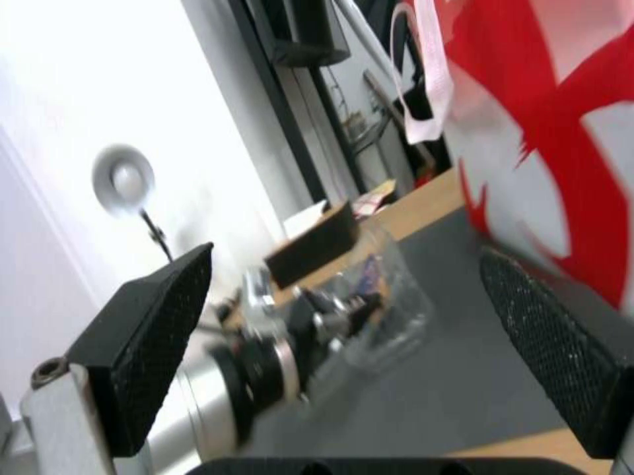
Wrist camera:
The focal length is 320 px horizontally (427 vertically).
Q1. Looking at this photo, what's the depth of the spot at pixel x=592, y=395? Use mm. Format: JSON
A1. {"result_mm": 74}

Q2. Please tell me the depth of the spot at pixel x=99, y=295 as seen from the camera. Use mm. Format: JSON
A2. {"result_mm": 1232}

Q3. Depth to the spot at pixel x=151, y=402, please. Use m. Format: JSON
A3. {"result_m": 0.080}

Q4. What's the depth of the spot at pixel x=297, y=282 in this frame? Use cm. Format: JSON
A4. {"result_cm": 84.8}

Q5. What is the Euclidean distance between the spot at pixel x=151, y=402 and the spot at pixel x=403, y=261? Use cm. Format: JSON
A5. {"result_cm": 52.3}

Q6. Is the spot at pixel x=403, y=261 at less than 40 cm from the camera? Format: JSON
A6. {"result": false}

